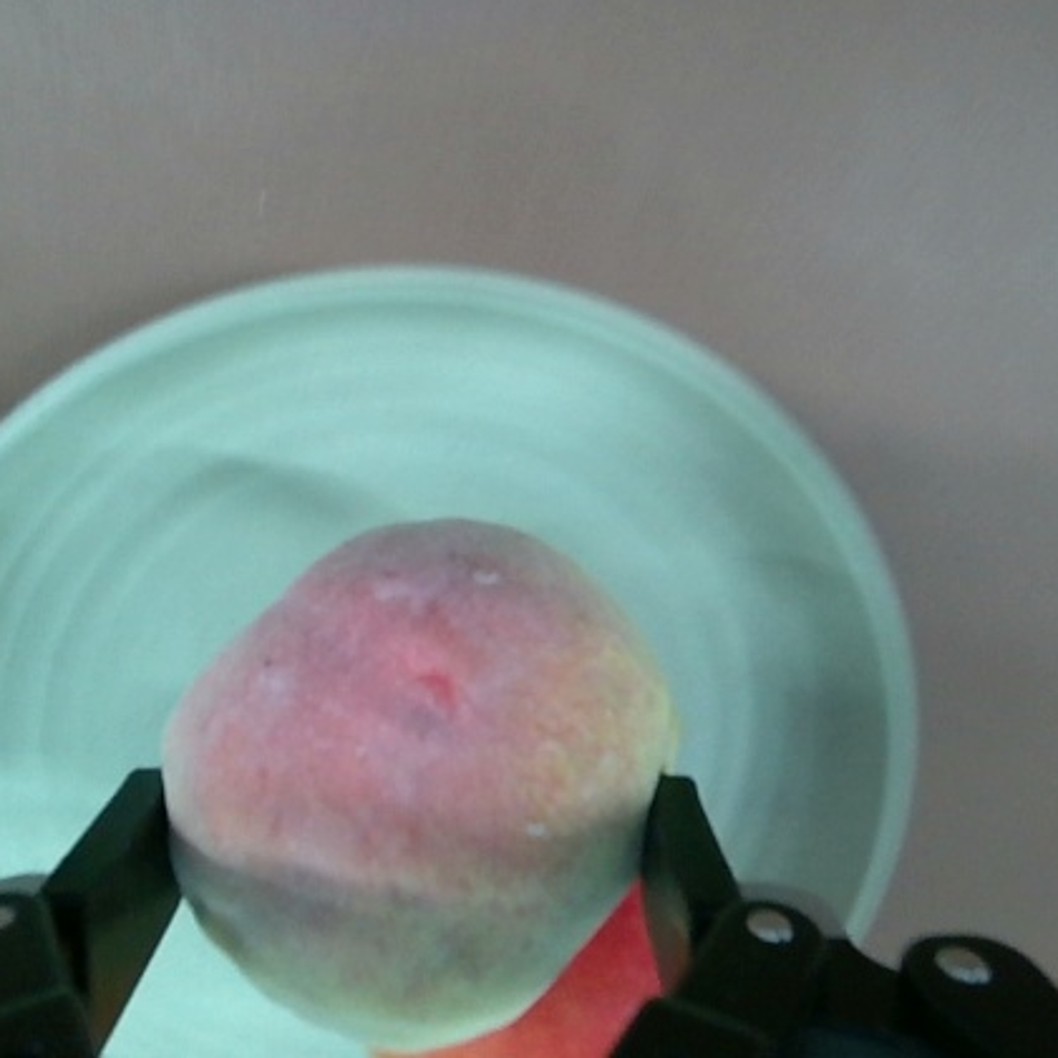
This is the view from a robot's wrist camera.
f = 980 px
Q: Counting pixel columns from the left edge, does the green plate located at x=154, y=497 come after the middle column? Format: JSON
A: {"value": "no"}
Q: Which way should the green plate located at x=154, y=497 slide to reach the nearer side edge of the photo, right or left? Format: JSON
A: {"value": "left"}
